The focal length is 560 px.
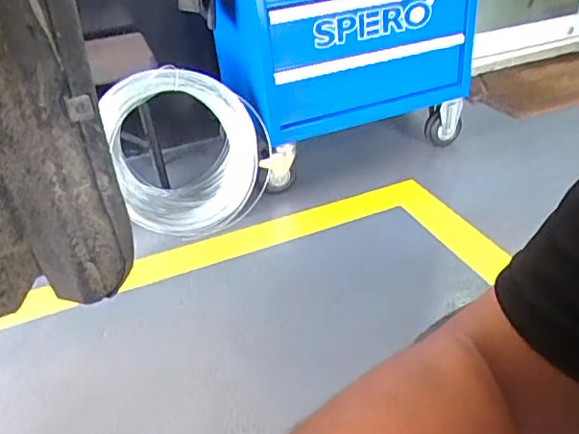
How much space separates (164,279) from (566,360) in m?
1.195

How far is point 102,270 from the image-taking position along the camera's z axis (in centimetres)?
59.8

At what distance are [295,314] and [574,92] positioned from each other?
1344 mm

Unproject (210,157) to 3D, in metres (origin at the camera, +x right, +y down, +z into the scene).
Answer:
(-0.251, -0.189, 1.794)

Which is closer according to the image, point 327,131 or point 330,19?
point 330,19

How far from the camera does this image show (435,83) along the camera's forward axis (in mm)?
1613

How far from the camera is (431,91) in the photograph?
5.304 feet

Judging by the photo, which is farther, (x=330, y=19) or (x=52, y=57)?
(x=330, y=19)

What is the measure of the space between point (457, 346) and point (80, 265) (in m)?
0.411

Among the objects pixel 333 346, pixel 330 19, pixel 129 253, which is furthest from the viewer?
pixel 330 19

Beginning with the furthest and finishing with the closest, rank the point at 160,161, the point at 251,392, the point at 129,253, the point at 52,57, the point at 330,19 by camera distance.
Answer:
1. the point at 160,161
2. the point at 330,19
3. the point at 251,392
4. the point at 129,253
5. the point at 52,57

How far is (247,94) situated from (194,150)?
380mm

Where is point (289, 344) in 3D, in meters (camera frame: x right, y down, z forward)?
(0.000, 0.281, 1.229)

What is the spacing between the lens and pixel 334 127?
1584 millimetres

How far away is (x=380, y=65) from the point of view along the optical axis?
1499mm

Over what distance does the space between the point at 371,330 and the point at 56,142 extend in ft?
2.908

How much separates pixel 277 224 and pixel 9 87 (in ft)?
3.346

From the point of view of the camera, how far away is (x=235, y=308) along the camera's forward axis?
4.250 ft

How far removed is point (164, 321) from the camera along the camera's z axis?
4.088 ft

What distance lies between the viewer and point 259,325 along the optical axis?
1.257 meters

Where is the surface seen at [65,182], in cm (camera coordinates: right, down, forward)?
(-20.4, -3.1, 52.0)

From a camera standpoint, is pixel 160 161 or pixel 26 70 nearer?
pixel 26 70

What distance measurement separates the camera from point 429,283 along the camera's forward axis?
1.251 meters
